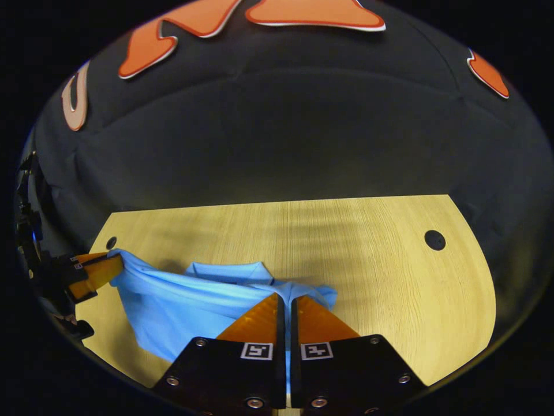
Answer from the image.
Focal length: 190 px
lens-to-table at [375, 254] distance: 26.7 cm
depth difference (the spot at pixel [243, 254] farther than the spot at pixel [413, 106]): 16.1 cm
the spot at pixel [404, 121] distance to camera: 17.3 cm
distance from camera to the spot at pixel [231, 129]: 22.4 cm
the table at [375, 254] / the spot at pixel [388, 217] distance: 10.2 cm
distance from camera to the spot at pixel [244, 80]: 15.9 cm
